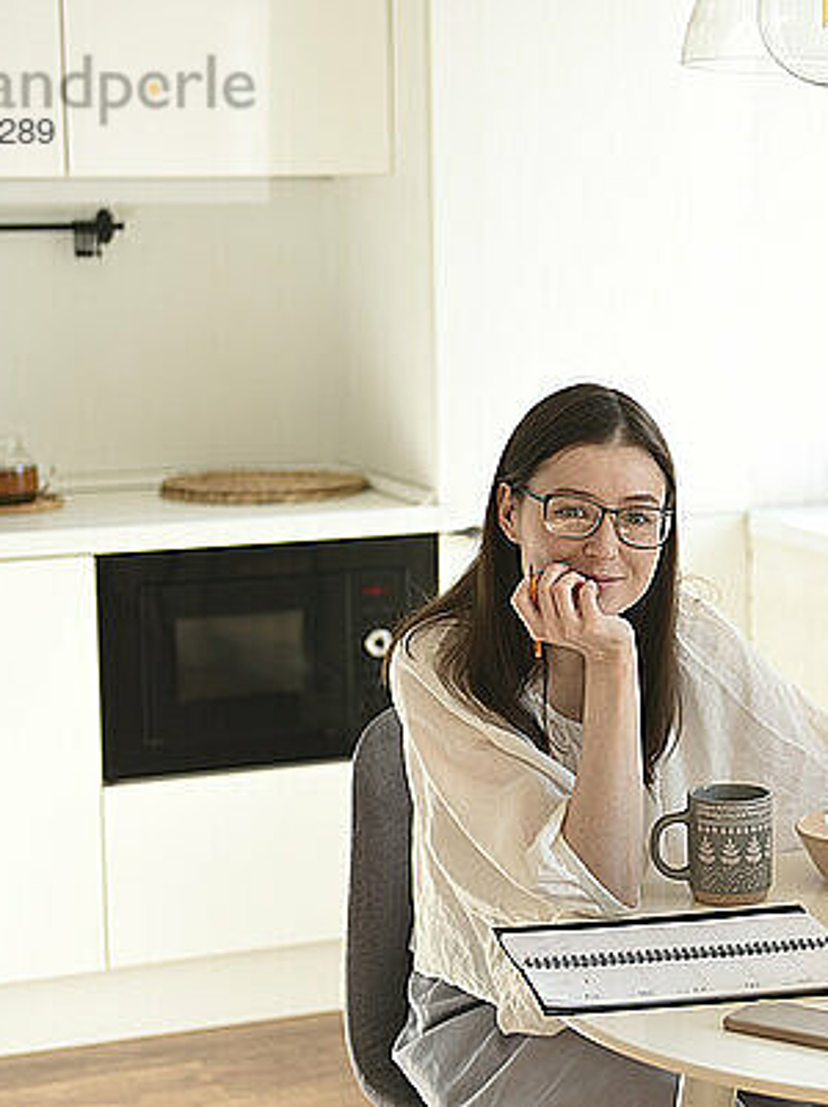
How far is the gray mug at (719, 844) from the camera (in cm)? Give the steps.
Opposite edges: (648, 844), (774, 844)
Actual size ≈ 12.2 cm
Size in pixels = 774 - 648 = 126 px
Focal length ≈ 2220 px
Depth = focal length * actual size / size in pixels = 2220 * 12.2 / 126 = 215.0 cm
